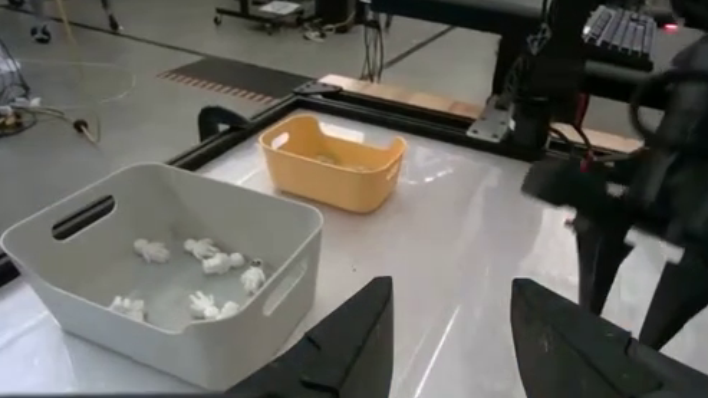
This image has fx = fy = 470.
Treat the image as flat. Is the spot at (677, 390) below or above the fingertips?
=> below
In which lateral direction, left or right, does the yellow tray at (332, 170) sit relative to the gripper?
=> left
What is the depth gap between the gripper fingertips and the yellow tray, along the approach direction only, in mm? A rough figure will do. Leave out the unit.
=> 376
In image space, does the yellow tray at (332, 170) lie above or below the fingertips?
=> above
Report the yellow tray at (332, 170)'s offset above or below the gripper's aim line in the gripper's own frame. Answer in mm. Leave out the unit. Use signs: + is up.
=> -65
